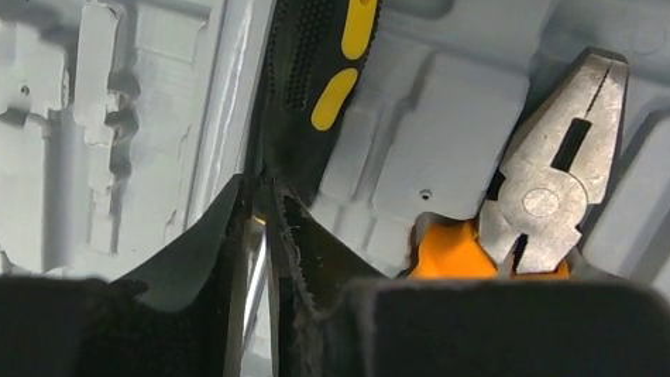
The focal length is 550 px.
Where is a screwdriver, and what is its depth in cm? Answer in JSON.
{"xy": [329, 0], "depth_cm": 13.2}
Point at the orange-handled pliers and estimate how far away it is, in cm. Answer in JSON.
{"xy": [557, 160], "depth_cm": 13.3}
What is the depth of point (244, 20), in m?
0.150
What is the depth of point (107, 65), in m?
0.173
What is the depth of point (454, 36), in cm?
15.1
